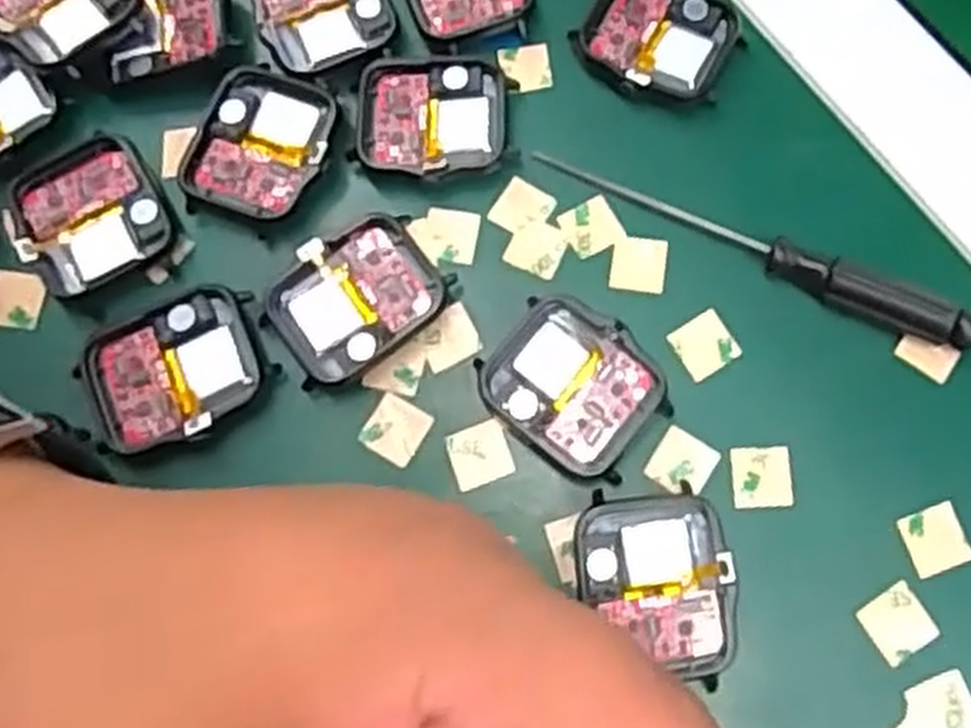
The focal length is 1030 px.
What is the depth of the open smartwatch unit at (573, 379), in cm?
27.7
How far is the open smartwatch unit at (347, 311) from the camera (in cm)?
28.3
